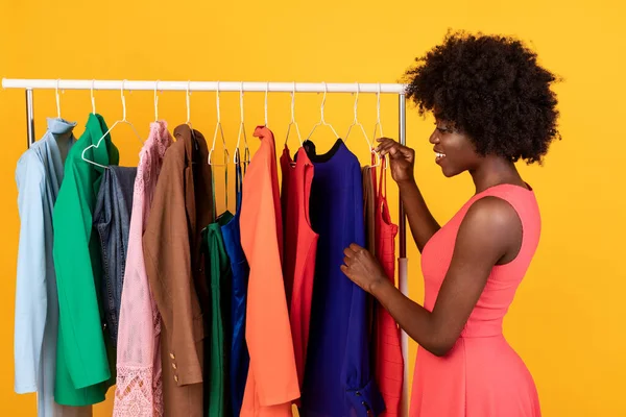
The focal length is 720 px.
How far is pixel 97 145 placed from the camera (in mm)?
2258

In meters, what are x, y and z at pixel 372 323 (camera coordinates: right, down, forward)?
(0.20, 0.38, 2.36)

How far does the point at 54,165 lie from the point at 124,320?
56 centimetres

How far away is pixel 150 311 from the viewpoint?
2.18m

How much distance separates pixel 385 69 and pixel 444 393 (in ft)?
6.64

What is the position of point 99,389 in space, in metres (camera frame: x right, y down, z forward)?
(-0.69, 0.59, 2.33)

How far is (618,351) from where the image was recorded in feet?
12.1

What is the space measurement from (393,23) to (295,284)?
1.94m

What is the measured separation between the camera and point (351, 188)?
7.31 feet

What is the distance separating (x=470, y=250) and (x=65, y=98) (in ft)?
8.05

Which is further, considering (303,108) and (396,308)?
(303,108)

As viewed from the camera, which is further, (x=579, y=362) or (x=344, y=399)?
(x=579, y=362)

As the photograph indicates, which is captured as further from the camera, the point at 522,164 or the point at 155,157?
the point at 522,164

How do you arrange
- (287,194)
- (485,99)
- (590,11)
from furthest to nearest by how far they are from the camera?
(590,11), (287,194), (485,99)

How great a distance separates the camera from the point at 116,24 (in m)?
3.55

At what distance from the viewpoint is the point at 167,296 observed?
7.06ft

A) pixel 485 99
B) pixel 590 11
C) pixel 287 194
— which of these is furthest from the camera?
pixel 590 11

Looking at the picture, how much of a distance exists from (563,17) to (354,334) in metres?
2.27

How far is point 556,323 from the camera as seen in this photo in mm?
3709

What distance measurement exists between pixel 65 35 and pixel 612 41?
8.95 ft

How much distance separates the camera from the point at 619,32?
3.61 m

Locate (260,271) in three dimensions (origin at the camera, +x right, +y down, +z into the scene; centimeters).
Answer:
(-15, 18, 209)

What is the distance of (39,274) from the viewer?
2.21m
